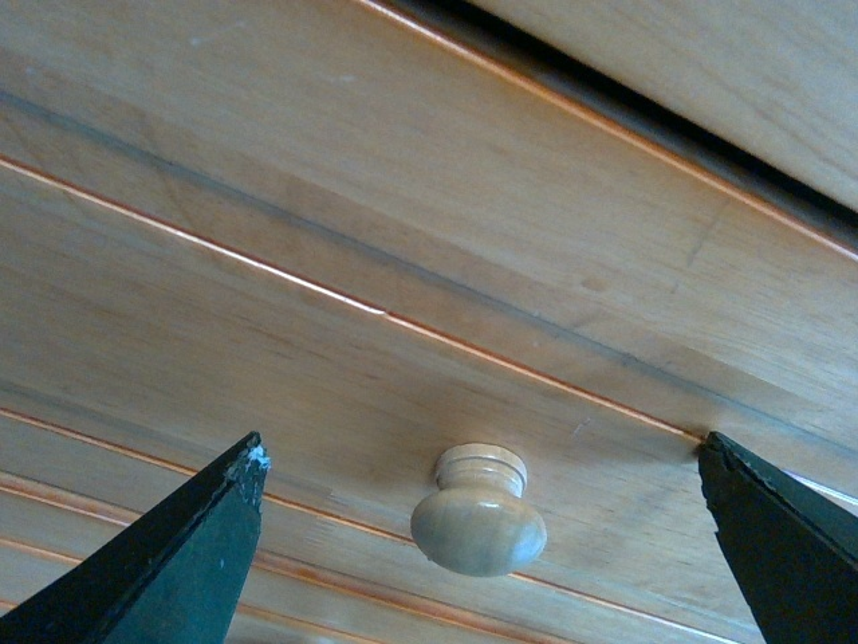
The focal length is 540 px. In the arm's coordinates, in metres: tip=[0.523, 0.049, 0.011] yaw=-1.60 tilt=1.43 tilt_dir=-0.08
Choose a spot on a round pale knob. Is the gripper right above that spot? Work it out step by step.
Round pale knob: pixel (475, 529)
Going straight down, the gripper lands at: (471, 448)
Gap right in the image: about 0.004 m
Gap up in the image: about -0.011 m
Image right, in the arm's axes = (cos(yaw), sin(yaw)) = (cos(-1.60), sin(-1.60)) = (-0.029, -1.000)
Image up, in the arm's axes = (-sin(yaw), cos(yaw)) = (1.000, -0.029)
Move = gap right * image right + gap up * image up = 0.004 * (-0.029, -1.000) + (-0.011) * (1.000, -0.029) = (-0.011, -0.004) m
Goal = tip + move = (0.523, 0.049) + (-0.011, -0.004) = (0.512, 0.045) m
Distance to move = sqrt((-0.011)^2 + (-0.004)^2) = 0.012 m
Lined up (within 0.02 m)? 0.012 < 0.02, so yes
